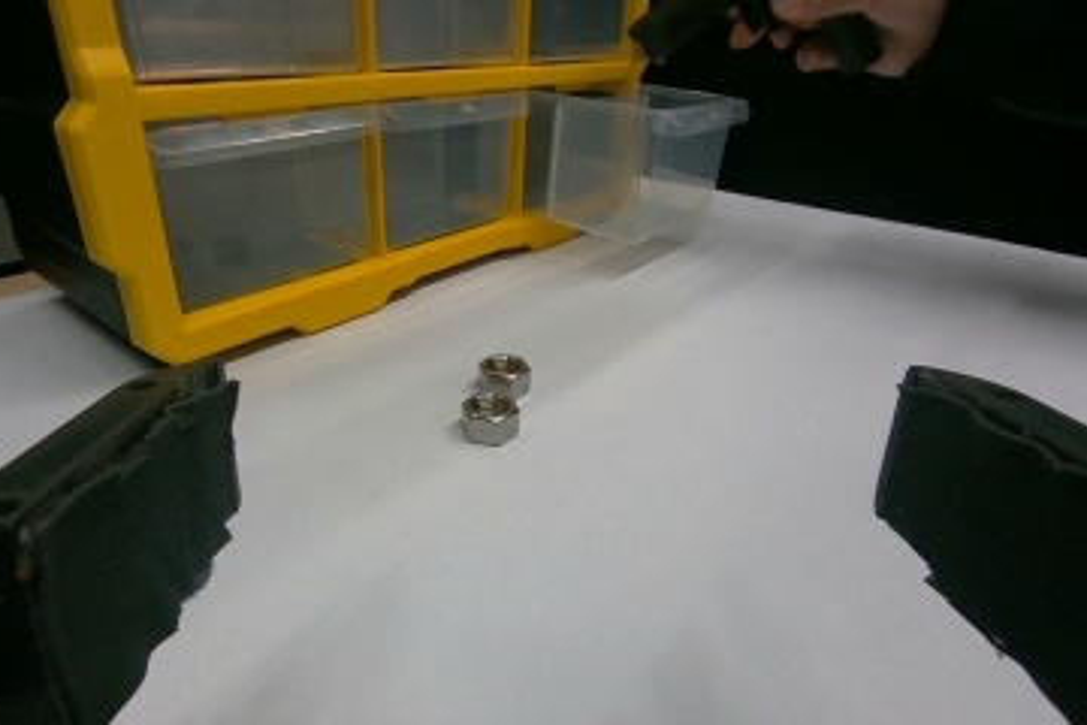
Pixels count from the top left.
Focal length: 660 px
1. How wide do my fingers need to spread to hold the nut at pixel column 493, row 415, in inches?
0.8in wide.
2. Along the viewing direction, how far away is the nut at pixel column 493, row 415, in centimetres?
Maybe 25.5cm.
